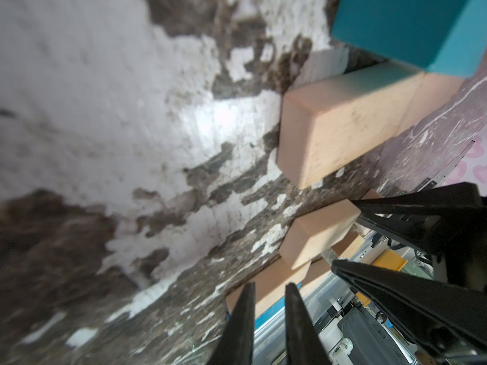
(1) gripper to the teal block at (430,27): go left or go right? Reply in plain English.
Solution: Confirmed: right.
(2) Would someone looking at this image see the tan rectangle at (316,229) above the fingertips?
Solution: Yes.
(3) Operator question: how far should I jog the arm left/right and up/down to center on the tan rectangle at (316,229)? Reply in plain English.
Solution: 26 mm right and 6 mm up.
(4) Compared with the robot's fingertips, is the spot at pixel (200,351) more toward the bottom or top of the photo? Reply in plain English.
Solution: The spot at pixel (200,351) is nearer the bottom of the photo than the robot's fingertips.
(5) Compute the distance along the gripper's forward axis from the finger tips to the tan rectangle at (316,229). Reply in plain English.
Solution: 34 mm along the approach axis.
